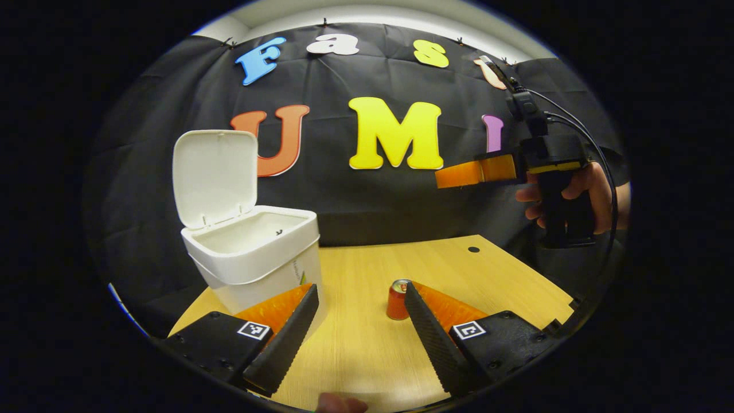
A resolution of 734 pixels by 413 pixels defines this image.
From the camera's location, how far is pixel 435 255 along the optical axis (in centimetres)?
61.8

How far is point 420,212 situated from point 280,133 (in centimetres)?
60.6

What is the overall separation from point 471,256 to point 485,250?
3.82 inches

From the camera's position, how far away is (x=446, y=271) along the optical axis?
0.524 meters

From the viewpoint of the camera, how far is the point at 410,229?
2.266ft

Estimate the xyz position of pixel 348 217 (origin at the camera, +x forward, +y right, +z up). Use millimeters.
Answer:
(649, -62, -21)

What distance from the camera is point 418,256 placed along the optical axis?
0.620 meters

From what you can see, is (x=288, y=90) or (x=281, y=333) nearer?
(x=281, y=333)

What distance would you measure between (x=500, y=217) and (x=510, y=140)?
1.431ft

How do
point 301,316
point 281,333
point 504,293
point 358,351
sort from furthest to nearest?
point 504,293
point 358,351
point 301,316
point 281,333

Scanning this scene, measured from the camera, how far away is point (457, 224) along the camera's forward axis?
711mm

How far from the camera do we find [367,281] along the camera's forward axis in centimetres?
50.5

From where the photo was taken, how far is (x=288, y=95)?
1.646 feet

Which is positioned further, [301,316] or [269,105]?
[269,105]

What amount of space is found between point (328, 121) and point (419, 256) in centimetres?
62.3

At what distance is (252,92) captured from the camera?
18.49 inches

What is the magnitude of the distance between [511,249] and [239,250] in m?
1.240

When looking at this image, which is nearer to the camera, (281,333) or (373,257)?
(281,333)

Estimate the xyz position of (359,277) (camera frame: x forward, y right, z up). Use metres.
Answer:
(0.524, -0.019, -0.225)

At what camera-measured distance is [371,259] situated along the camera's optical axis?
0.616m

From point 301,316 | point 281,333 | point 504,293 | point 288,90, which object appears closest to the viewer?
point 281,333

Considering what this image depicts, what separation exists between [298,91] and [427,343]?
0.780m

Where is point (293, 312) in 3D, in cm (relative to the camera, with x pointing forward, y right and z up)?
(9.2, -4.5, -7.2)
